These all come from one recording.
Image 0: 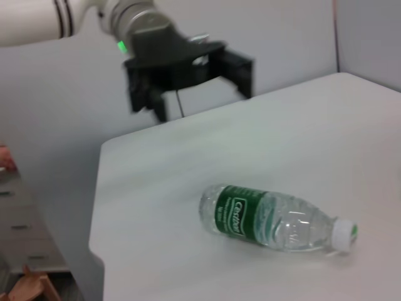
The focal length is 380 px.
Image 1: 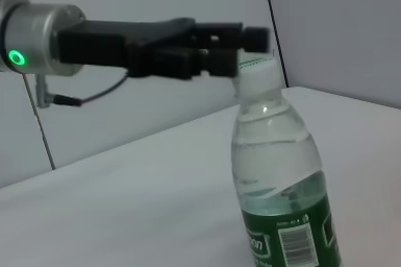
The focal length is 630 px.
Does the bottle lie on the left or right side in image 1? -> right
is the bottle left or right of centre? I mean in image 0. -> right
